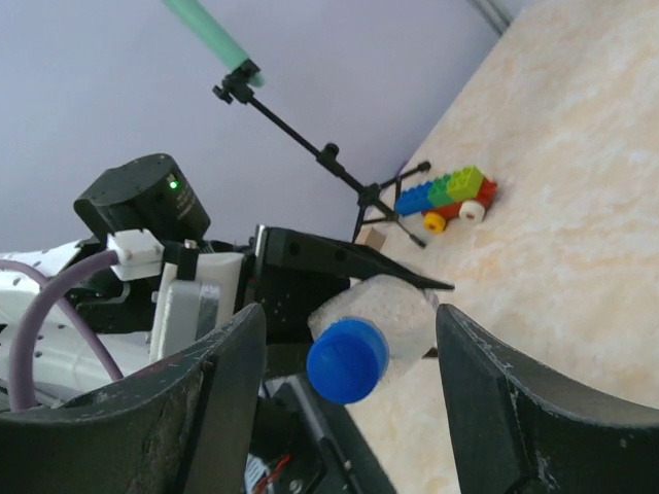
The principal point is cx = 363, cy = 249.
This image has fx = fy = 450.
The camera defines the axes x right, y down, z forward. What's the position of the bottle relative to it in meters? Answer: (0.002, 0.034, 0.176)
